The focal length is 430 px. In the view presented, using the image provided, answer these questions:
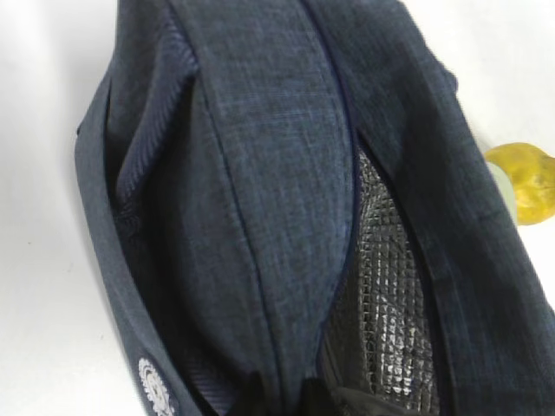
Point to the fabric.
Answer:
(261, 173)

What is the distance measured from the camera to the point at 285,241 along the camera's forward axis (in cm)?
10.9

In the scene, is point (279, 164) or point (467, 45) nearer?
point (279, 164)

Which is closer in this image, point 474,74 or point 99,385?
point 99,385

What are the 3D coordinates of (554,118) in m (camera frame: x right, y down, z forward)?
(0.297, -0.081, 0.462)

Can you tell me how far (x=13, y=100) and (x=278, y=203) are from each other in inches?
9.99

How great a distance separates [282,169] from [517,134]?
1.343ft

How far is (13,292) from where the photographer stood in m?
0.263

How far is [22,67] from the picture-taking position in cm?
28.9

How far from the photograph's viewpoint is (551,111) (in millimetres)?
463

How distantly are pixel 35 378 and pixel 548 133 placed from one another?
0.505 meters

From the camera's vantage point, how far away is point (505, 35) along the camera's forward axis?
455 mm

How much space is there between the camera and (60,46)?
30.0 cm

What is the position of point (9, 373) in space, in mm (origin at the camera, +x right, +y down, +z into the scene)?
(-160, 107, 256)

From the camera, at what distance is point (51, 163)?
284 mm

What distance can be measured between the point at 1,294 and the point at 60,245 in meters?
0.042

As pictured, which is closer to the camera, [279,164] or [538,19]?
[279,164]

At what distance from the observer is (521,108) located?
44.7 centimetres
